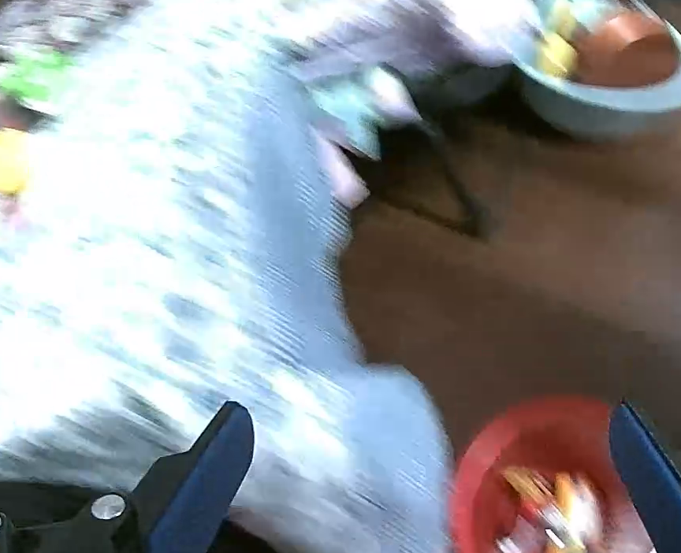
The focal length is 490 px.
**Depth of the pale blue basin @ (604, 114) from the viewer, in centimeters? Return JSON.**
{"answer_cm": 69.3}

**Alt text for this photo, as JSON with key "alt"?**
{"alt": "Blurry view past two dark gripper fingers of a pale patterned cloth, a brown floor and two round containers holding small items"}

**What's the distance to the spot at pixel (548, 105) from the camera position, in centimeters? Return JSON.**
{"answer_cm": 75.3}

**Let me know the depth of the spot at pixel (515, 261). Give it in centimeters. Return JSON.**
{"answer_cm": 71.8}

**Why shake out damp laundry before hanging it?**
Shaking it out loosens creases and helps it dry more evenly.

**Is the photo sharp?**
No, it is blurred, and the pale cloth looks overexposed.

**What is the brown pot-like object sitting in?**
A pale blue basin

